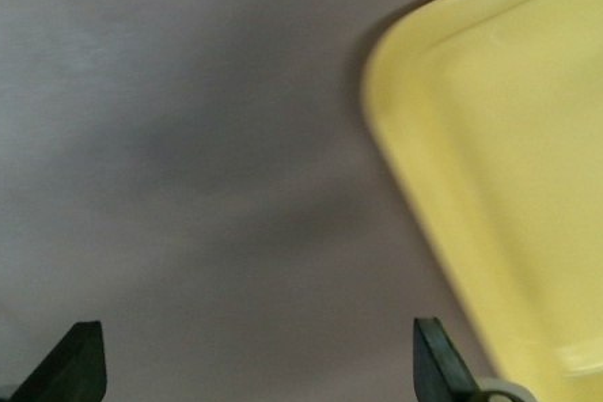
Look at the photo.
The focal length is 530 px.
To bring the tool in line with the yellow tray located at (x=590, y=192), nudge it right.
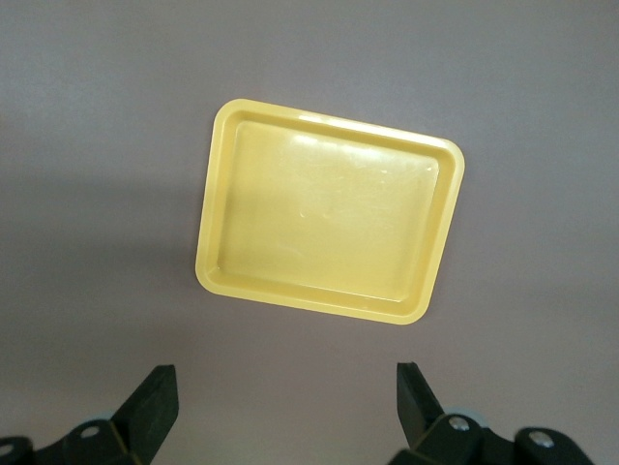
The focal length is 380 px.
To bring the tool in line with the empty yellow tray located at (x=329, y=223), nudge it right.
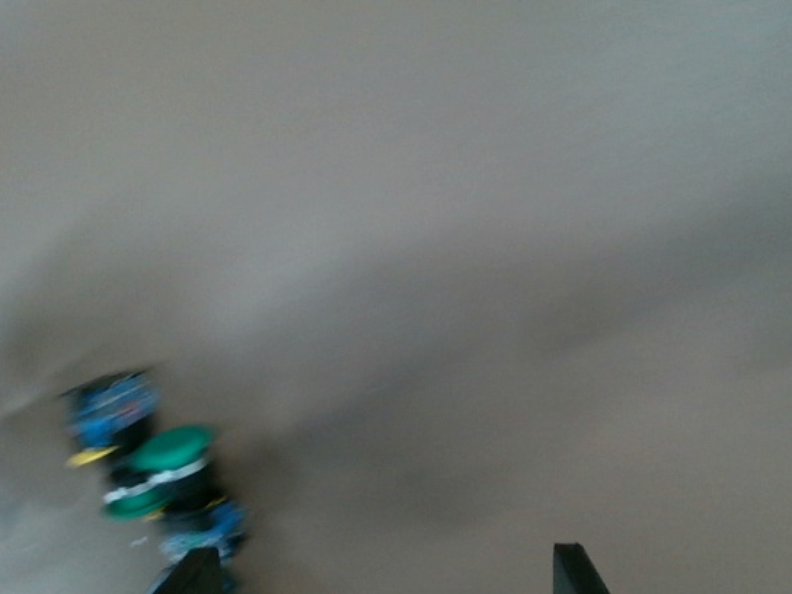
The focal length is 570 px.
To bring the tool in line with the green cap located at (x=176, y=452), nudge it left.
